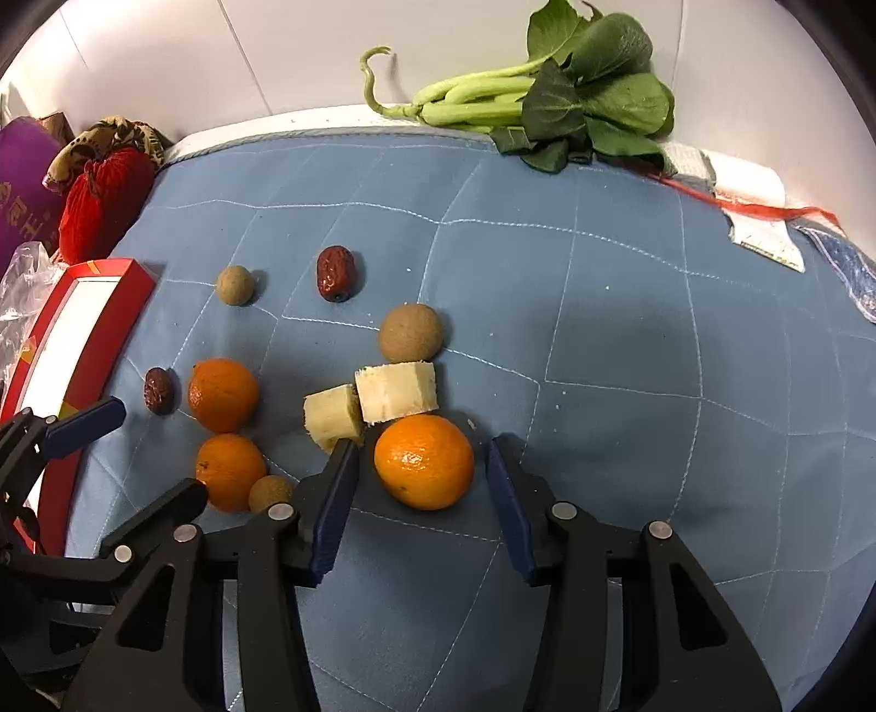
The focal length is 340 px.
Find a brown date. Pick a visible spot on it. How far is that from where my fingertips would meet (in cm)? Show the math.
Where the fingertips would meet: pixel (422, 451), depth ≈ 12.9 cm
Brown date: pixel (335, 268), depth ≈ 14.6 cm
Forward = object depth - fingertip depth = 14.6 - 12.9 = 1.7 cm
Right of the fingertips ≈ -3.9 cm
Down from the fingertips ≈ -7.8 cm
Total distance = √(forward² + right² + down²) = √(1.7² + (-3.9)² + (-7.8)²) = 8.9 cm
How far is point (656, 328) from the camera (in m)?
0.117
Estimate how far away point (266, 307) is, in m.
0.162
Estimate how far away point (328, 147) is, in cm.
21.9
